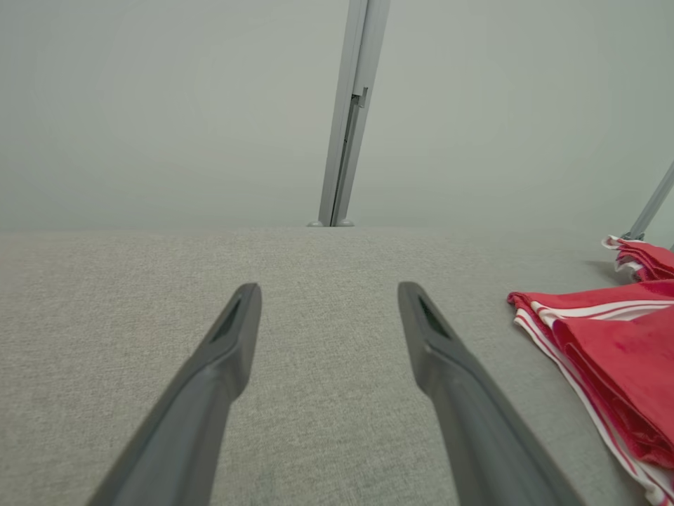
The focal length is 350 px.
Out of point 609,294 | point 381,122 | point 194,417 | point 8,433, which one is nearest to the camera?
point 194,417

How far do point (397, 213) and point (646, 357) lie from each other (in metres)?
0.571

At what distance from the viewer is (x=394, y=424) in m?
0.194

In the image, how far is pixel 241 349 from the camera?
0.083 m

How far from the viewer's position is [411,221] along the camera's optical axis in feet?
2.621

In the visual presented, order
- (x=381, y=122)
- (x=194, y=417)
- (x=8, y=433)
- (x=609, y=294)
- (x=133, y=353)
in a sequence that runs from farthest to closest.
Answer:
(x=381, y=122) > (x=609, y=294) > (x=133, y=353) > (x=8, y=433) > (x=194, y=417)

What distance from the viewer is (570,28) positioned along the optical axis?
64.3 cm

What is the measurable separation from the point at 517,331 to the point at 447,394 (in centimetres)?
24.4

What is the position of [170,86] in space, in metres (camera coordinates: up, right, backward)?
(0.247, -0.247, -0.503)

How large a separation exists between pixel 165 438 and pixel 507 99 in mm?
813

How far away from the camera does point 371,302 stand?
0.932 feet

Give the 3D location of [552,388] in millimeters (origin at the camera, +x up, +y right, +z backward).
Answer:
(-92, 146, -234)

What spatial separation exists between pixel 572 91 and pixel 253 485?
0.905m

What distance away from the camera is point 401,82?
2.026ft

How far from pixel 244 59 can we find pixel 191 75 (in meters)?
0.083

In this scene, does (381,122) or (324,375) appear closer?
(324,375)

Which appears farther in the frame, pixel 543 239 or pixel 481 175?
pixel 481 175

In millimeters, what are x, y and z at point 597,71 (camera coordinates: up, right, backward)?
(389, 557, -712)

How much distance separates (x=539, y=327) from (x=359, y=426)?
0.176 m

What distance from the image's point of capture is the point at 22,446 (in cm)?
15.6

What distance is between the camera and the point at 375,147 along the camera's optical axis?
67.4cm

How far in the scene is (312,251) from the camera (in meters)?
0.352

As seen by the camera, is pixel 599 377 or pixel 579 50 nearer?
pixel 599 377
